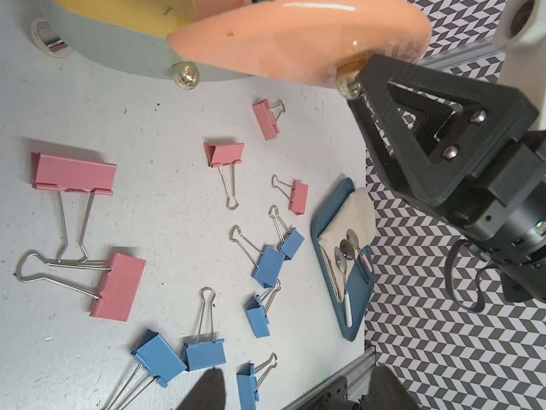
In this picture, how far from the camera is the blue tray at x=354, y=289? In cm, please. The blue tray at x=354, y=289 is at a depth of 69.7 centimeters.
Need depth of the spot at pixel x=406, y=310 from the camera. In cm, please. From where the picture was taken, the spot at pixel x=406, y=310 is about 77.5 centimeters away.
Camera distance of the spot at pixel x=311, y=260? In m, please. The camera sees the spot at pixel x=311, y=260 at a depth of 0.559 meters.
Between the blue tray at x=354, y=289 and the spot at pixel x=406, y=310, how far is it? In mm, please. The distance of the spot at pixel x=406, y=310 from the blue tray at x=354, y=289 is about 196 millimeters.
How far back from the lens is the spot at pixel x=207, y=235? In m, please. The spot at pixel x=207, y=235 appears at a camera distance of 0.355 meters.
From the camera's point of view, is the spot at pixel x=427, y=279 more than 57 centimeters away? yes
